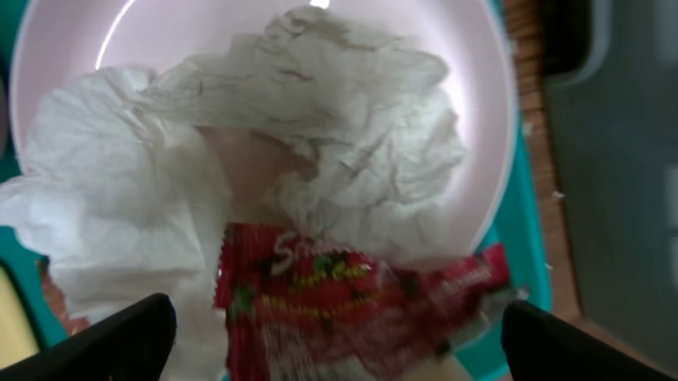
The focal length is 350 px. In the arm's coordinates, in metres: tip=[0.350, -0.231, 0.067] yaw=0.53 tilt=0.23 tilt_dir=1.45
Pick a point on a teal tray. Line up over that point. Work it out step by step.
Teal tray: at (514, 231)
Going straight down, the gripper lands at: (322, 238)
Gap right in the picture: about 0.102 m
Gap up in the picture: about -0.010 m, after correcting for the viewing angle (in raw pixels, the point is above the landing spot)
Picture right, in the arm's axes = (cos(yaw), sin(yaw)) = (cos(0.53), sin(0.53)) = (0.863, 0.506)
Picture up, in the arm's axes = (-sin(yaw), cos(yaw)) = (-0.506, 0.863)
Move = gap right * picture right + gap up * picture up = 0.102 * (0.863, 0.506) + (-0.010) * (-0.506, 0.863) = (0.093, 0.043) m
Goal = tip + move = (0.350, -0.231) + (0.093, 0.043) = (0.443, -0.188) m
Distance to move = sqrt(0.093^2 + 0.043^2) = 0.102 m
Lined up before the move (within 0.02 m)? 0.102 >= 0.02, so no
